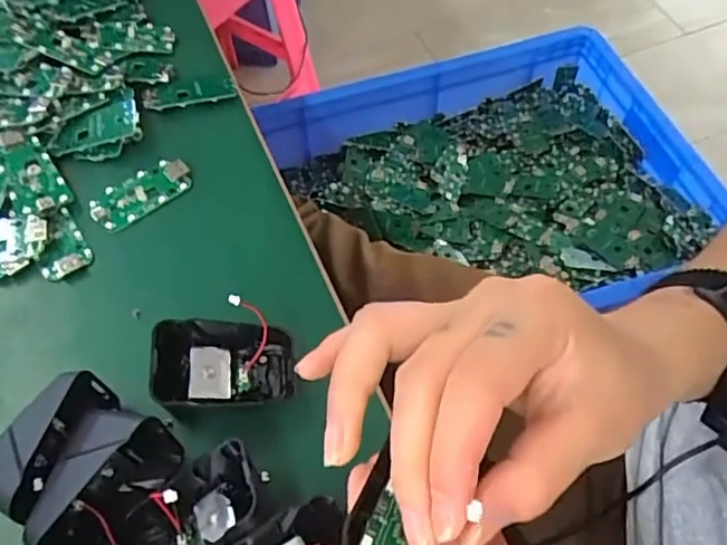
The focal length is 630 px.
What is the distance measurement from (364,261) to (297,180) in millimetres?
332

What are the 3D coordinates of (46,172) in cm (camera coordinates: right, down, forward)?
(-19.8, -6.2, 39.5)

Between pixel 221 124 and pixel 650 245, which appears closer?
pixel 221 124

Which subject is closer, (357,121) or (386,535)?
(386,535)

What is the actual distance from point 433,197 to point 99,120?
0.474 metres

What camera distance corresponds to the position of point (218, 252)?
388 mm

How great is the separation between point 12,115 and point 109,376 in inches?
7.74

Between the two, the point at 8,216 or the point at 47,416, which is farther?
the point at 8,216

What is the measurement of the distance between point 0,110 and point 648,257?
64.2 centimetres

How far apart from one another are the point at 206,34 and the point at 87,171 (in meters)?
0.153

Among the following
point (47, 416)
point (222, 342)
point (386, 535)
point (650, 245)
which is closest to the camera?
point (386, 535)

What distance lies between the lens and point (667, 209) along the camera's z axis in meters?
0.757

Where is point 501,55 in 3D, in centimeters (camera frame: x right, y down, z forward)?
(18.3, -28.7, 83.8)

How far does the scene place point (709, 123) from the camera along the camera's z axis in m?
1.419

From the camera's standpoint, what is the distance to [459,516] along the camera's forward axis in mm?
181

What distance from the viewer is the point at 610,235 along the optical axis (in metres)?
0.733

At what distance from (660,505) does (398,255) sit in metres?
0.271

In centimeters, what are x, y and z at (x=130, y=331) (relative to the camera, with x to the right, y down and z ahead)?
(-12.9, 3.3, 35.2)

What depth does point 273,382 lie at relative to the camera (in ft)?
1.098

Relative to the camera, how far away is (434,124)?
883mm

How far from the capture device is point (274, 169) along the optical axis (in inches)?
16.50

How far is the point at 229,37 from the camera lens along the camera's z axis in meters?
1.388

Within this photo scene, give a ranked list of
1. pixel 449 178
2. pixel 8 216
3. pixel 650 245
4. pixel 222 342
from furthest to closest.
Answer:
1. pixel 449 178
2. pixel 650 245
3. pixel 8 216
4. pixel 222 342
